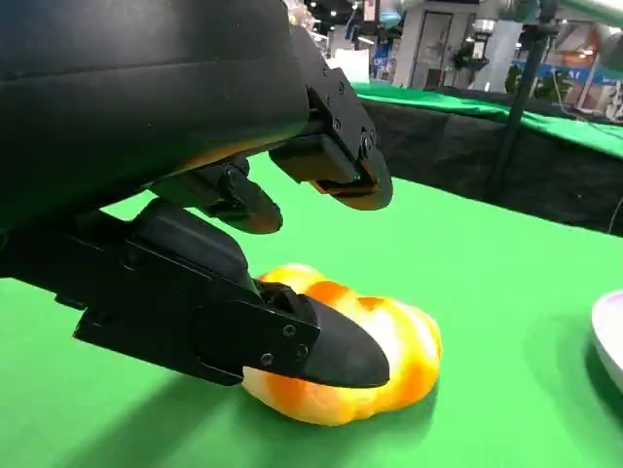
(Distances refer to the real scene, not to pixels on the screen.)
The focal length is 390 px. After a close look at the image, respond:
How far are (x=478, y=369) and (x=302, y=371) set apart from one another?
149 mm

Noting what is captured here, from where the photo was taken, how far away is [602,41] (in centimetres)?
134.7

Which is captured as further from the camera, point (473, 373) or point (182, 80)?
point (473, 373)

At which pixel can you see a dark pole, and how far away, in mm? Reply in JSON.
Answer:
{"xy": [522, 97], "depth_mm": 792}

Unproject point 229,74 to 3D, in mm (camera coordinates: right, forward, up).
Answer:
(-16, 72, 30)

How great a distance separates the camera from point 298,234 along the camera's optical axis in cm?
35.3

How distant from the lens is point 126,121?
5.8 cm

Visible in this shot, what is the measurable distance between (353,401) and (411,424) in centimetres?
4.3

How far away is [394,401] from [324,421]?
0.03 m

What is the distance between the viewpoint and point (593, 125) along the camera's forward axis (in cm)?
86.2

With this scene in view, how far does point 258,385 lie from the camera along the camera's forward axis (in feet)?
0.50

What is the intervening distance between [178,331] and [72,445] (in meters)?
0.10

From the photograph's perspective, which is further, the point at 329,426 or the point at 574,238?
the point at 574,238

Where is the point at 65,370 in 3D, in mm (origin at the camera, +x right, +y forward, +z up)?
(-115, 173, -62)

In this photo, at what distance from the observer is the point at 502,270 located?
33.7 centimetres

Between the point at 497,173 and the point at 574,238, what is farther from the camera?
the point at 497,173

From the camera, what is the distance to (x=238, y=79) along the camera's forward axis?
0.07 m

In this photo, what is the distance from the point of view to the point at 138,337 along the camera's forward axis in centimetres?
8.4
